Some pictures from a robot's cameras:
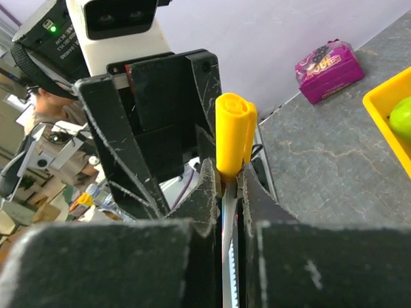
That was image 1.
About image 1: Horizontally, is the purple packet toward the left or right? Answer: Right.
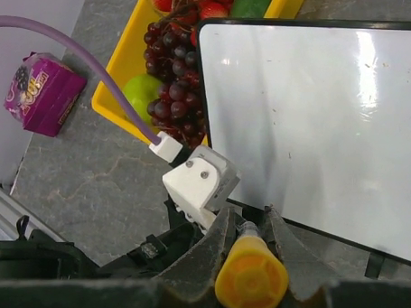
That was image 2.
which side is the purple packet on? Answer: Left.
